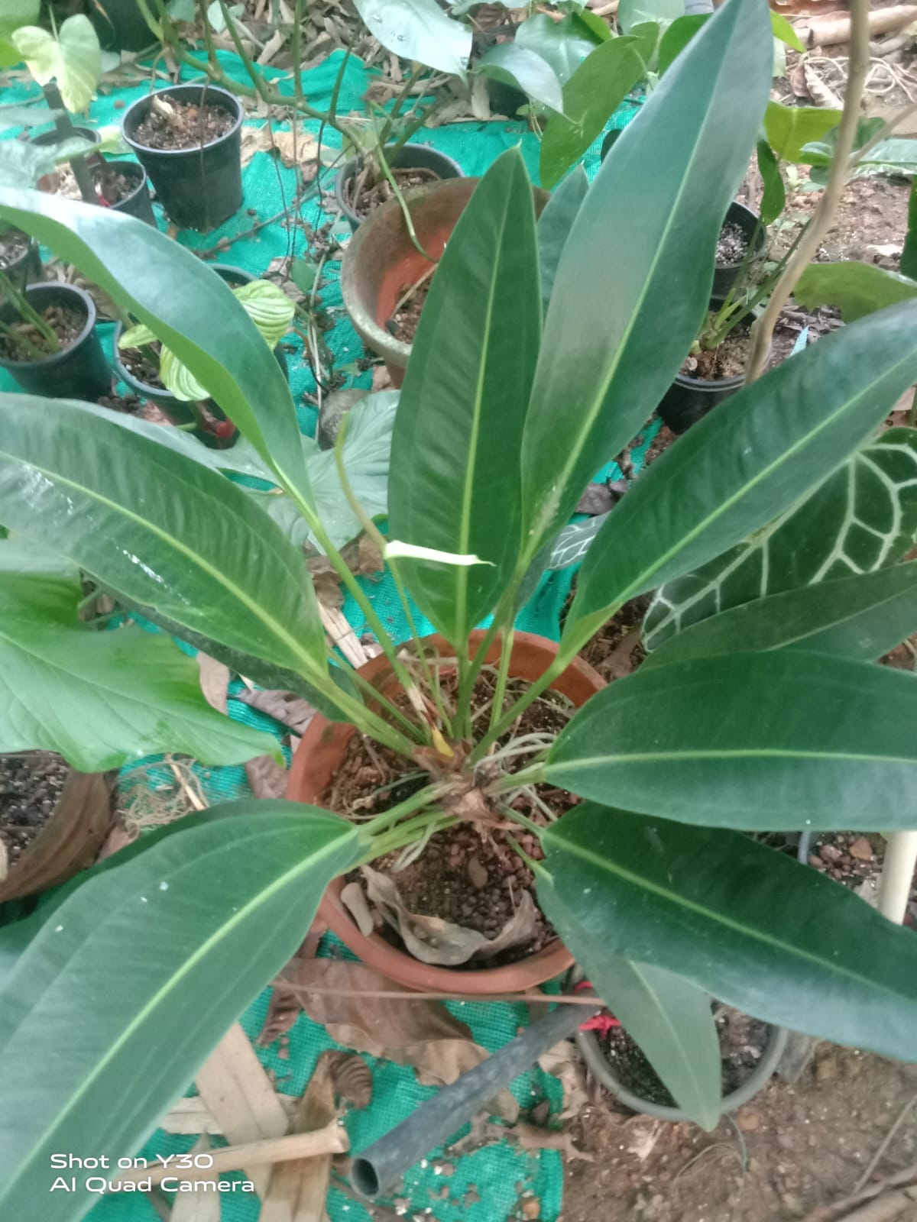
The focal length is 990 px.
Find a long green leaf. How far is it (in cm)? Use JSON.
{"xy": [470, 402], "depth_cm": 54.7}
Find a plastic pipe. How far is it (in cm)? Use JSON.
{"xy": [458, 1103], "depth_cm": 63.9}
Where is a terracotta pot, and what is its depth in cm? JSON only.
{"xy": [324, 767], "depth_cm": 75.5}
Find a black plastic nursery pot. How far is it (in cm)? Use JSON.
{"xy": [676, 1112], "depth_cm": 72.8}
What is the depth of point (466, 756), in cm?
68.4
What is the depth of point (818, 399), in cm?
50.2
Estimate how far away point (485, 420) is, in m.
0.549
